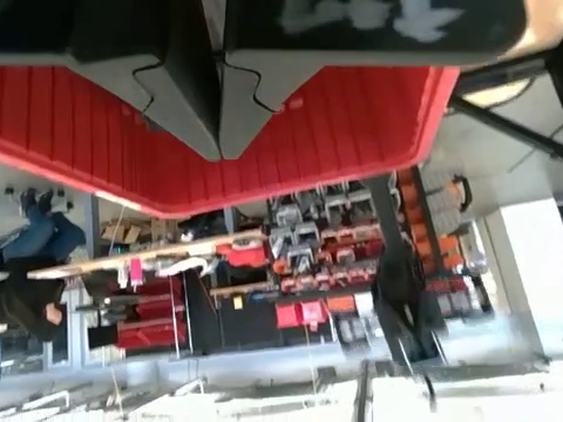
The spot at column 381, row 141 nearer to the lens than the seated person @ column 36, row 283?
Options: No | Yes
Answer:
Yes
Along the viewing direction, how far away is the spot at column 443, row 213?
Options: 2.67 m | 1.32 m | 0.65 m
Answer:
2.67 m
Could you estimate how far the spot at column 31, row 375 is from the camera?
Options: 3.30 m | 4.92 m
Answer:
4.92 m
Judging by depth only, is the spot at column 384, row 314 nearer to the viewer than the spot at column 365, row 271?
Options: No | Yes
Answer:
Yes
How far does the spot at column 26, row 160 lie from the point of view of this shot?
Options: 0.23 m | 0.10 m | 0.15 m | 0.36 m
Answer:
0.36 m
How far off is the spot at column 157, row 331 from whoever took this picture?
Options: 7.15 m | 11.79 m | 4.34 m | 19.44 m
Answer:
4.34 m
